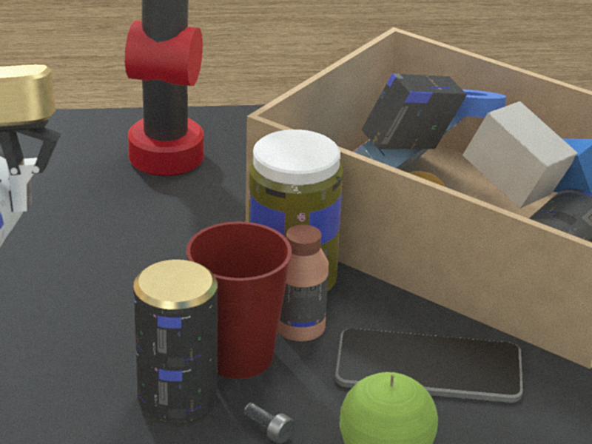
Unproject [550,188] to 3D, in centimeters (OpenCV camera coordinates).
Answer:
(23.8, -3.2, 133.3)

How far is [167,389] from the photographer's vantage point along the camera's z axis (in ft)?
3.748

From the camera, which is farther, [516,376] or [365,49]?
[365,49]

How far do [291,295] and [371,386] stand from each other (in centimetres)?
16.2

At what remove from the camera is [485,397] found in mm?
1199

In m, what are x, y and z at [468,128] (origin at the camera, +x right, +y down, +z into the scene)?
(0.185, -0.101, 1.531)

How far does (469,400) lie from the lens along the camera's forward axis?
1.201 meters

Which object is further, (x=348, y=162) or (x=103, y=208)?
(x=103, y=208)

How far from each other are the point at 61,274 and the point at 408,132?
0.356 m

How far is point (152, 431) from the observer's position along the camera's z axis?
1.156m

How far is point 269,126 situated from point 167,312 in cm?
30.5

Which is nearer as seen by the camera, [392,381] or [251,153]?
[392,381]

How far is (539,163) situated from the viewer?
4.216 feet

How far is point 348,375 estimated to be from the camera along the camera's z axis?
1.212 metres

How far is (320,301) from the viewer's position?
1.249 meters

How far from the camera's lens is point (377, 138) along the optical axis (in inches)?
53.29

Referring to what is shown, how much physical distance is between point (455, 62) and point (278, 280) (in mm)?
440
